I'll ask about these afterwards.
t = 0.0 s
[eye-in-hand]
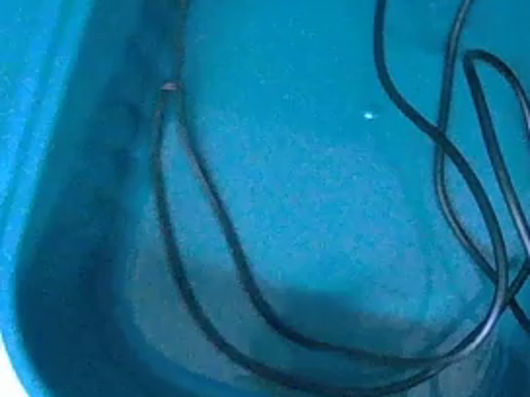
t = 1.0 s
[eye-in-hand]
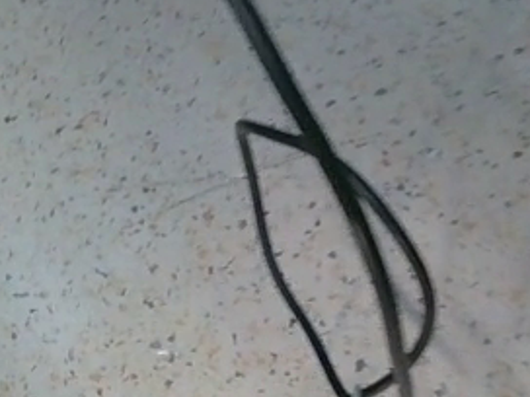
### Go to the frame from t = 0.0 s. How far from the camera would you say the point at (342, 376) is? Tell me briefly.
Roughly 251 millimeters from the viewpoint.

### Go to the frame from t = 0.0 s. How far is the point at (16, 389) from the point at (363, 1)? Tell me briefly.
Approximately 177 millimeters.

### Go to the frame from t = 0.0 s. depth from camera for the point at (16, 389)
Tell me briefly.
About 263 millimeters from the camera.

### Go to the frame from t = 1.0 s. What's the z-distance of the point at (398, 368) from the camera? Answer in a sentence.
I'd estimate 235 millimeters.

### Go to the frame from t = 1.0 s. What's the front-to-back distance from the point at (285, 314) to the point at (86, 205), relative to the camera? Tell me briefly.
Something like 45 millimeters.

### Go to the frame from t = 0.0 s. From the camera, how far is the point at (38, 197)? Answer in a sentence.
I'd say 204 millimeters.

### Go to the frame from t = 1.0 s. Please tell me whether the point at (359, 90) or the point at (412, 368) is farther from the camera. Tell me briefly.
Farther: the point at (359, 90)

